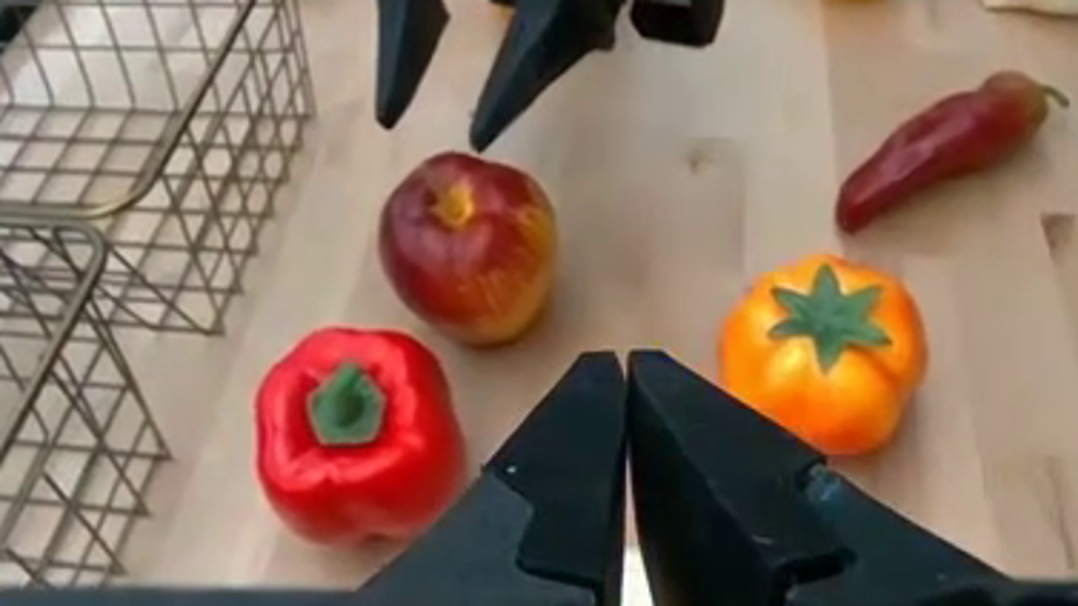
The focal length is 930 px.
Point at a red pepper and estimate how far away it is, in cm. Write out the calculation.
Location: (361, 450)
Opposite edges: (354, 331), (363, 537)
Span in the image = sqrt((363 - 354)^2 + (537 - 331)^2) = 206 px
Real span ≈ 7.3 cm
Depth = focal length * real span / span in the image = 930 * 7.3 / 206 = 33.0 cm
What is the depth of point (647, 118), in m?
0.518
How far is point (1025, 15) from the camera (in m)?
0.557
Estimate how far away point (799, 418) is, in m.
0.344
